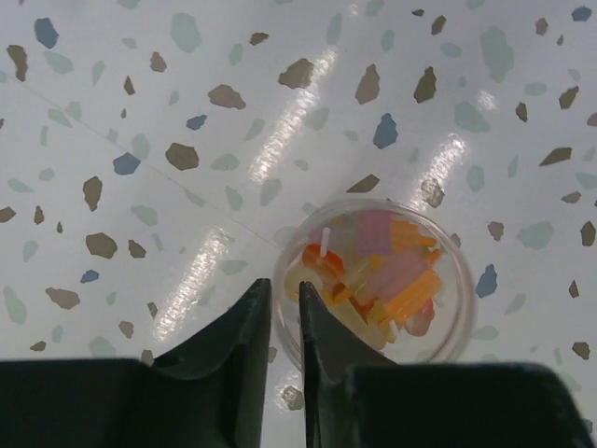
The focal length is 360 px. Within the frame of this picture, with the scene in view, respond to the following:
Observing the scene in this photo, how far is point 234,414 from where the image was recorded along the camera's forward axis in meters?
0.063

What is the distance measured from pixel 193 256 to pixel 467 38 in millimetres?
191

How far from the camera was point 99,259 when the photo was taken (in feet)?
0.692

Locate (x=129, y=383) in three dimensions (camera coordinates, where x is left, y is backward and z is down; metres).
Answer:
(0.016, -0.032, 0.014)

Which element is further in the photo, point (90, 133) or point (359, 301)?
point (90, 133)

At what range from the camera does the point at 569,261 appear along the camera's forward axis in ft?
0.667

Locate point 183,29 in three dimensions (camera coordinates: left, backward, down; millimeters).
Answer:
(65, -194, -106)

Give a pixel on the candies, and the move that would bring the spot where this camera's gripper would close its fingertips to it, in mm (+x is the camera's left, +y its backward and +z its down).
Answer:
[391, 280], offset (-51, -30, 2)

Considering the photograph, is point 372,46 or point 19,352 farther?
point 19,352

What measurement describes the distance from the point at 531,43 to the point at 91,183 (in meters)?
0.252

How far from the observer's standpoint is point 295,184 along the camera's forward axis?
20.2 cm

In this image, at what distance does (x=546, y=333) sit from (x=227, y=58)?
238 millimetres

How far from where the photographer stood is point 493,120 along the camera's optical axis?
0.195 metres

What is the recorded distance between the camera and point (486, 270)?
0.205 meters

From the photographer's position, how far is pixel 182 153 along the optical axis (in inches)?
7.96

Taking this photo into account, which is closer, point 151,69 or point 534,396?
point 534,396

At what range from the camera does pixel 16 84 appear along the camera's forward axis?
0.200 meters

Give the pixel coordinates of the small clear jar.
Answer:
[458, 321]

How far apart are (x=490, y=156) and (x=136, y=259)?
8.17 inches

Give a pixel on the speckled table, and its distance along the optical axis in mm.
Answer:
(140, 112), 200 mm
